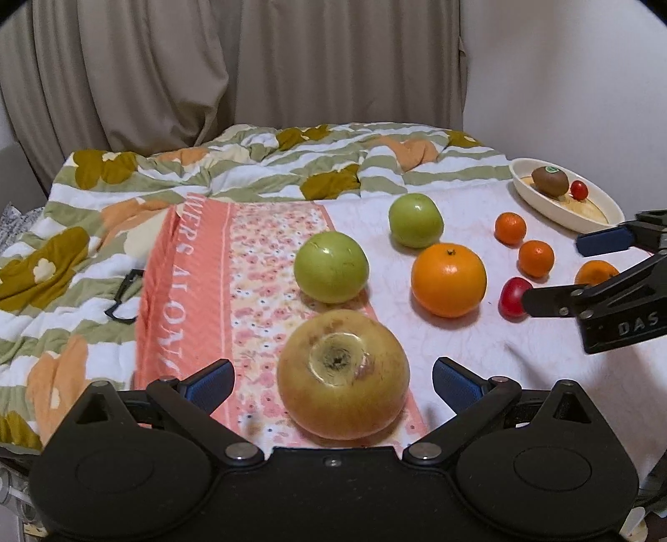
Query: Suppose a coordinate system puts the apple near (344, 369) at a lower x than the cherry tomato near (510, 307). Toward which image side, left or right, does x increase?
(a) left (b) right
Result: b
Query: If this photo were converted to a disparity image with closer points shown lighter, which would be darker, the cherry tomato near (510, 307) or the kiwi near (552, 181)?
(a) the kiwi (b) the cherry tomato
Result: a
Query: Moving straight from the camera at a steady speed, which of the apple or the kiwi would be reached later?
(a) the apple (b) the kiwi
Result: b
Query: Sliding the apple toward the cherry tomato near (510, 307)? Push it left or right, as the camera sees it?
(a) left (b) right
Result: b
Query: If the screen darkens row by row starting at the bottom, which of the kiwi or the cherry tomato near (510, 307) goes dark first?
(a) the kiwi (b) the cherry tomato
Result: b
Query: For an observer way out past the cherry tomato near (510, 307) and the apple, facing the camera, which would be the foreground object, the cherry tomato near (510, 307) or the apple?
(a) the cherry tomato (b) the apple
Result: a
